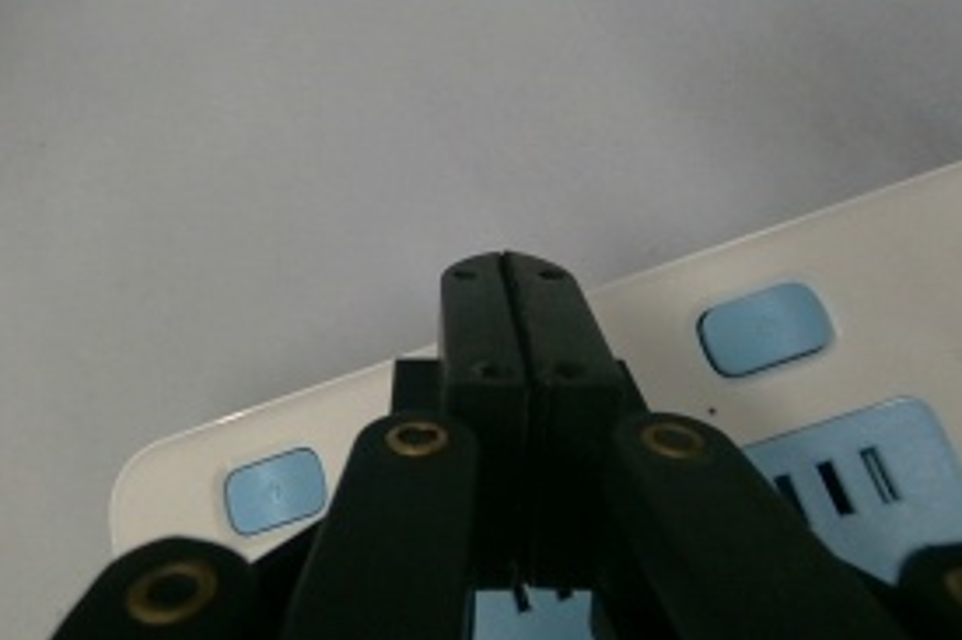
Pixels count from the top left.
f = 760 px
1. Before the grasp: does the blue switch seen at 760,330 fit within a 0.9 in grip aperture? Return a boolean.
True
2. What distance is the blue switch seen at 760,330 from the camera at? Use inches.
About 5 in
